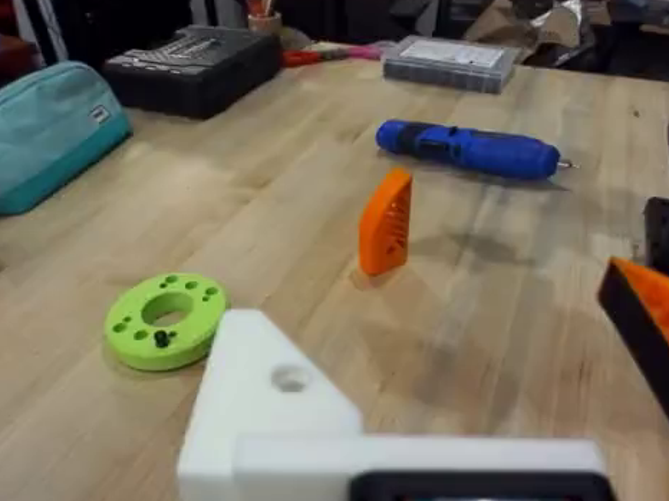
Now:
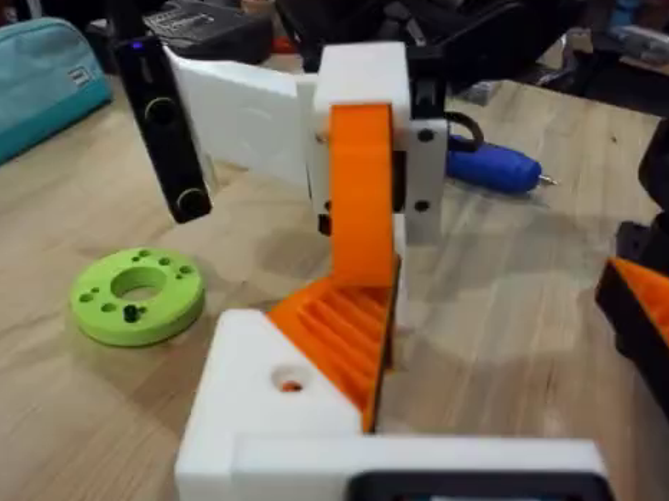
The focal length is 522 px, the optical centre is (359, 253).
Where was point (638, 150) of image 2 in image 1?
[662, 121]
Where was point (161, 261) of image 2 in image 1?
[188, 285]
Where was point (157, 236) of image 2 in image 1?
[183, 260]
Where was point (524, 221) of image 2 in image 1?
[547, 208]
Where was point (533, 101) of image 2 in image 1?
[548, 83]
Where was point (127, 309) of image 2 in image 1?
[157, 335]
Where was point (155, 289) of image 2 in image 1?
[184, 312]
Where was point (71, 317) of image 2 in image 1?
[107, 348]
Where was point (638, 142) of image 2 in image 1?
[661, 113]
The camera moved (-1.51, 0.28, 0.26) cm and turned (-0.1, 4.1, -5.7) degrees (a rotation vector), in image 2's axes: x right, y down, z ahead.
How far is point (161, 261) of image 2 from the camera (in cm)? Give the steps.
Match in image 1: (188, 285)
Lens distortion: small
Corrected for the turn = (188, 285) rotated by (0.1, -4.1, 5.7) degrees = (143, 265)
Disparity in x = 143 - 161 = -18 px
Pixels from centre = 143 - 359 = -216 px
Depth = (focal length · move right - pixels from centre · move ahead) / disparity = (522 · (-1.51) - (-216) · 0.26) / (-18) = (-788.22 - (-56.16)) / (-18) = -732.06 / (-18) = 40.7 cm
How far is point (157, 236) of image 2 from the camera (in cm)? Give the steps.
Match in image 1: (183, 260)
Lens distortion: small
Corrected for the turn = (183, 260) rotated by (0.1, -4.1, 5.7) degrees = (141, 239)
Disparity in x = 141 - 157 = -16 px
Pixels from centre = 141 - 359 = -218 px
Depth = (focal length · move right - pixels from centre · move ahead) / disparity = (522 · (-1.51) - (-218) · 0.26) / (-16) = (-788.22 - (-56.68)) / (-16) = -731.54 / (-16) = 45.7 cm
